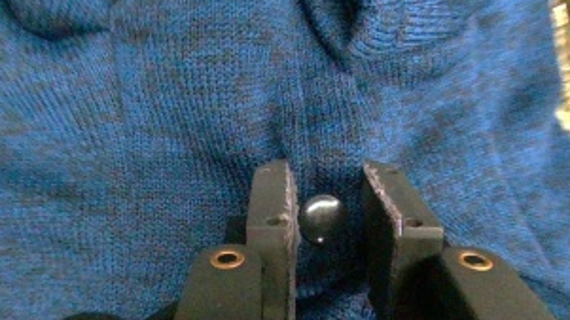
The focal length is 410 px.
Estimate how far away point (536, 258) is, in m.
0.11
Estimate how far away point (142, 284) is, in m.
0.10
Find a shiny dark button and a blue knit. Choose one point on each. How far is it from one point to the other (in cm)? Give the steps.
Shiny dark button: at (320, 220), depth: about 9.8 cm
Blue knit: at (175, 84), depth: about 10.1 cm
Difference across the image: about 4.9 cm
Depth difference = 10.1 - 9.8 = 0.3 cm
Total distance = sqrt(difference across the image^2 + depth difference^2) = sqrt(4.9^2 + 0.3^2) = 4.9 cm
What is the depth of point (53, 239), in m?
0.10
